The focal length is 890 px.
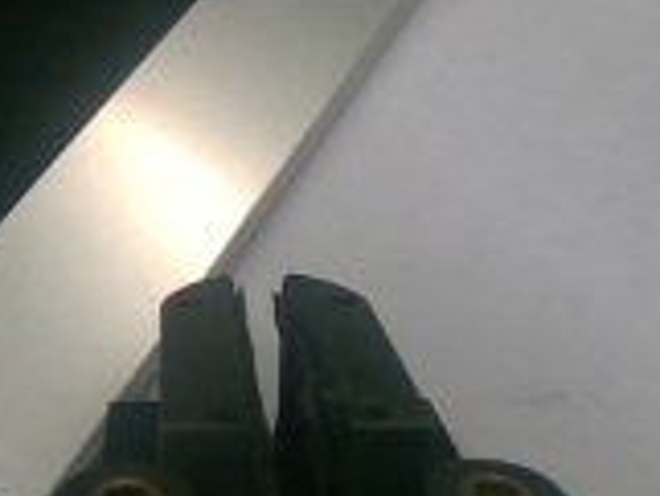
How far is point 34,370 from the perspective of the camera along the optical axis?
109 millimetres

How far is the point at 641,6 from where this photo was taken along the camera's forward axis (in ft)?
0.55

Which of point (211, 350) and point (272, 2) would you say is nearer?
point (211, 350)

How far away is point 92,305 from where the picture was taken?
11.5 centimetres

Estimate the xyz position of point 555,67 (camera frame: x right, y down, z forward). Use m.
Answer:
(0.036, -0.030, 0.157)

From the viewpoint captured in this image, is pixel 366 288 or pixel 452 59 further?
pixel 452 59

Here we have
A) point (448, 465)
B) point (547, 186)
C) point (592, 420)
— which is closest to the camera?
point (448, 465)

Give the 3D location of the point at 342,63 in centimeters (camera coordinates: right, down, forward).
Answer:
(0.1, -3.0, 14.8)

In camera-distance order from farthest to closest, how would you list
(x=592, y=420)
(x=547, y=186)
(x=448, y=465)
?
(x=547, y=186)
(x=592, y=420)
(x=448, y=465)

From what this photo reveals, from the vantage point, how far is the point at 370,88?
0.488ft

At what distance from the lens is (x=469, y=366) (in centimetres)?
12.3

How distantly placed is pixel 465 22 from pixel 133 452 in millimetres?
108

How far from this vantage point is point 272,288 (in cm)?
12.3

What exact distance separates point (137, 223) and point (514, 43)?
0.243 ft

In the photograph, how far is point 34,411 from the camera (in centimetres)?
10.7

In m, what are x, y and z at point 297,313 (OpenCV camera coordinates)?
(-0.004, 0.007, 0.090)

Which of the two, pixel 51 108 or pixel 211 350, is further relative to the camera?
pixel 51 108

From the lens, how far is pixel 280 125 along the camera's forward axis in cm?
13.9

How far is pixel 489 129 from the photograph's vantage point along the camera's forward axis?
0.15 metres

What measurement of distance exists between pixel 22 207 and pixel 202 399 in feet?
0.16

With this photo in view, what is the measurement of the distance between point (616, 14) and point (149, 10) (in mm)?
81

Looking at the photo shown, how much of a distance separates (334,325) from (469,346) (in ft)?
0.14
